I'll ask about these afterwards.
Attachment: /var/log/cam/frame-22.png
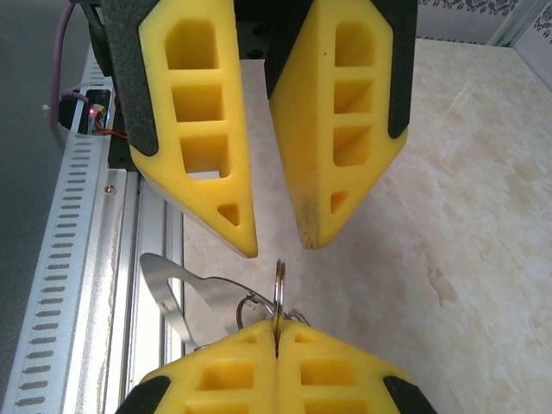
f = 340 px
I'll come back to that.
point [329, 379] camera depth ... 0.073 meters.
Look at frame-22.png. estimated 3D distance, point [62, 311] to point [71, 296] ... 0.014 meters.
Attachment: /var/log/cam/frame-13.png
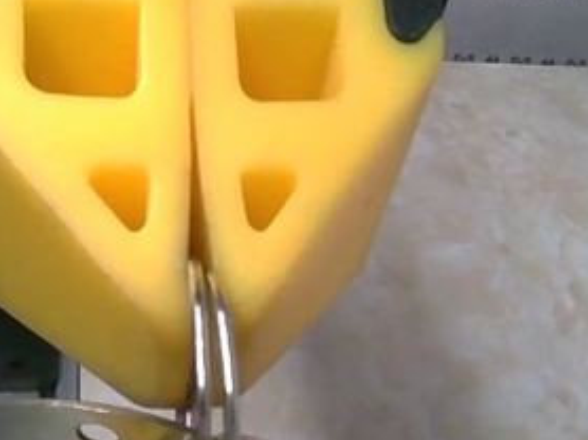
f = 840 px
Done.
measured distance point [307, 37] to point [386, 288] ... 0.429 meters.
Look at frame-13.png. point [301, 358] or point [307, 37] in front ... Point [307, 37].
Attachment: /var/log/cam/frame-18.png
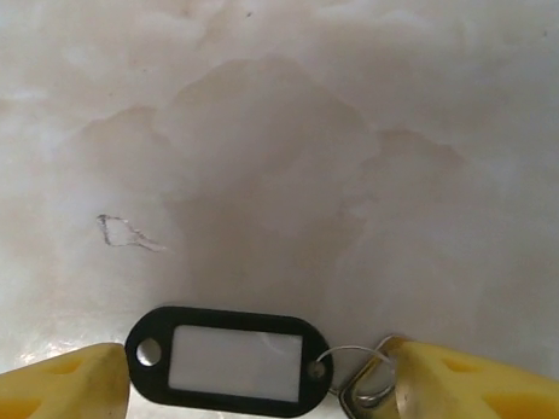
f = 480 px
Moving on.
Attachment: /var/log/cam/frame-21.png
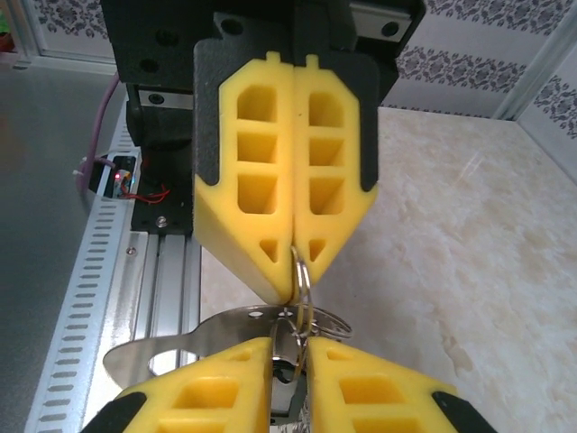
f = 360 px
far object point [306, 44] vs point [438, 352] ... Point [438, 352].
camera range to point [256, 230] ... 0.090 meters.
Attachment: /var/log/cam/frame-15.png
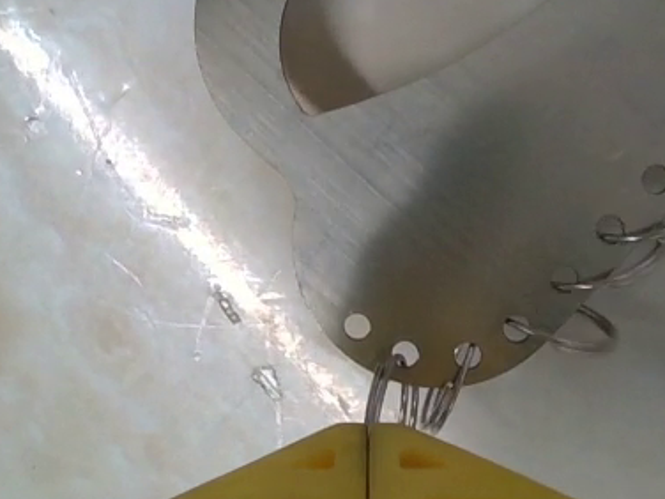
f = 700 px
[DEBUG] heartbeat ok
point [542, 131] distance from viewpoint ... 0.101 meters.
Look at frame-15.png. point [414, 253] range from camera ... 0.106 meters.
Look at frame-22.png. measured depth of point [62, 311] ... 0.291 meters.
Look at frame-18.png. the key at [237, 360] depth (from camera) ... 0.114 meters.
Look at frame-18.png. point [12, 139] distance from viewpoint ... 0.112 meters.
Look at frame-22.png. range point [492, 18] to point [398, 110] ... 0.896 meters.
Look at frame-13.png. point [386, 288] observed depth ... 0.504 meters.
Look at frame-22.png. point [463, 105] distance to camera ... 0.580 meters.
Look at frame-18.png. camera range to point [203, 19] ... 0.105 meters.
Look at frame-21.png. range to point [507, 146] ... 0.730 meters.
